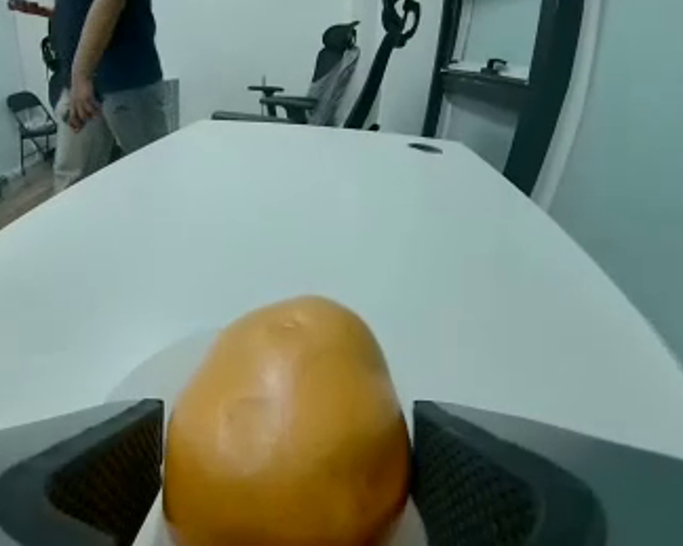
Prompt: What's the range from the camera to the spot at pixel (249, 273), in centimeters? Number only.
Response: 24.0

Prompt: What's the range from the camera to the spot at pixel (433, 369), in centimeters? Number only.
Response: 19.0

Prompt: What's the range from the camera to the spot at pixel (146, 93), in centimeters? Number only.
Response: 95.6

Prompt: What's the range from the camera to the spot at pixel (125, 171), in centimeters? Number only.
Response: 37.5

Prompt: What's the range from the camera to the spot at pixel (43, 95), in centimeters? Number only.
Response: 197.1

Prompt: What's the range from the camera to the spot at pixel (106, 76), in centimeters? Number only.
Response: 82.6

